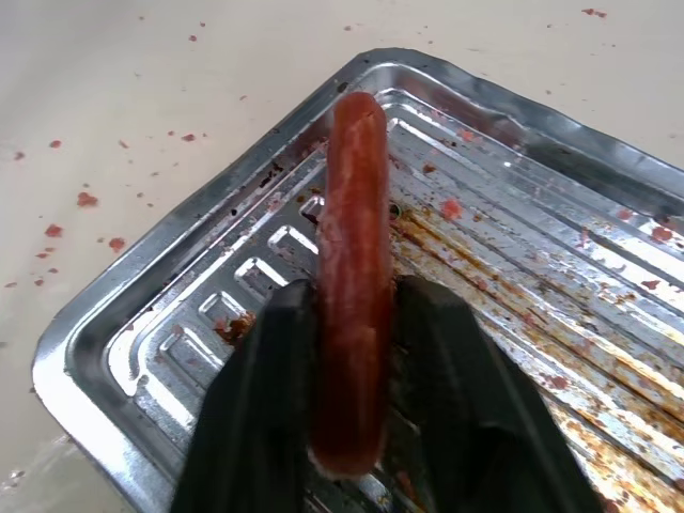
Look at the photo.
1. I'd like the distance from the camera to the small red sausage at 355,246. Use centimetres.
9.0 cm.
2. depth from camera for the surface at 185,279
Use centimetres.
11.5 cm.
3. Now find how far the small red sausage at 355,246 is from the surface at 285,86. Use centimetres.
9.5 cm.
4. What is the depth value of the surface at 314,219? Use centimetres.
12.6 cm.
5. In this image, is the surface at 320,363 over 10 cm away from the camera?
No.
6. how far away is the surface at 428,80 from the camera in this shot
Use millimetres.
144 mm.
